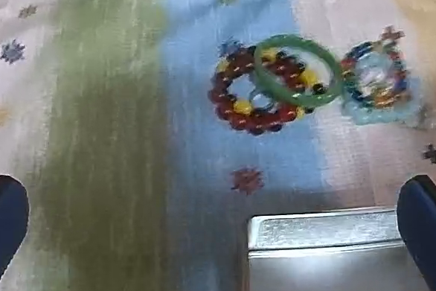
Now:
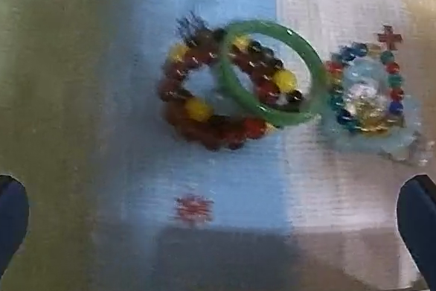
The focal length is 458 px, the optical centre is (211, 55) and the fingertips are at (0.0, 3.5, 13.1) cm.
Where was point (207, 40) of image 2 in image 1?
[243, 55]
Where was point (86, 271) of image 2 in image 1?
[164, 235]
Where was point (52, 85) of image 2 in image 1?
[126, 102]
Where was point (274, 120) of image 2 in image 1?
[304, 105]
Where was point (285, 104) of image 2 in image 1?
[311, 94]
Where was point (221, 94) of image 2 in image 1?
[260, 93]
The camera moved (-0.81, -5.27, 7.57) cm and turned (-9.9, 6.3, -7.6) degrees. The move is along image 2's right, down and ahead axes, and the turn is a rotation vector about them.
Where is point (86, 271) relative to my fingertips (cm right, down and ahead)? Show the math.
In image 1: (164, 235)
Lens distortion: too large to triangulate
Depth by eye ≈ 21.4 cm
Right of the camera ≈ -6.5 cm
Down from the camera ≈ 11.3 cm
Offset = (right, down, depth) − fingertips = (-6.5, 11.3, 21.4) − (0.0, 3.5, 13.1) = (-6.5, 7.8, 8.3) cm
If I closed now, would that point be between the fingertips? no
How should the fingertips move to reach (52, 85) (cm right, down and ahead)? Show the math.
In image 1: (126, 102)
Lens distortion: small
With the camera's turn undone = (126, 102) rotated by (9.9, -6.3, 7.6) degrees = (72, 8)
Parallax in y = 8 − 85 = -77 px
Pixels from centre = 8 − 55 = -47 px
Depth = (focal length × move down − pixels from centre × move ahead) ÷ parallax = (458 × (-5.27) − (-47) × 7.57) ÷ (-77) = (-2413.66 − (-355.79)) ÷ (-77) = -2057.87 ÷ (-77) = 26.7 cm
Right of the camera ≈ -9.7 cm
Down from the camera ≈ 1.8 cm
Offset = (right, down, depth) − fingertips = (-9.7, 1.8, 26.7) − (0.0, 3.5, 13.1) = (-9.7, -1.7, 13.6) cm
If I closed now, would that point be between the fingertips? no
